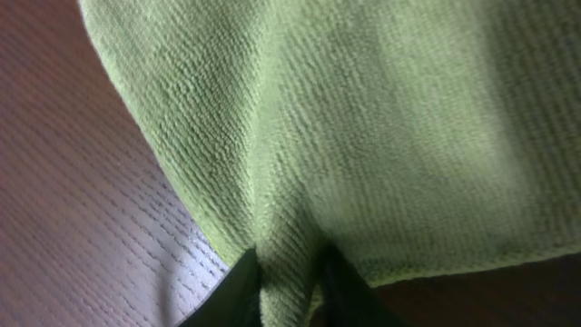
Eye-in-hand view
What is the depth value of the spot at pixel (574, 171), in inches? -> 3.2
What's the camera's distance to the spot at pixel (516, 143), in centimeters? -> 8.3
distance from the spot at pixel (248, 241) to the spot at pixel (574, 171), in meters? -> 0.097
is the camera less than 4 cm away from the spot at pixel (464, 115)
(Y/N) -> N
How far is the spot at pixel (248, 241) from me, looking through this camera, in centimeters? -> 9.9
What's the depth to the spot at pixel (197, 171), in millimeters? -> 101
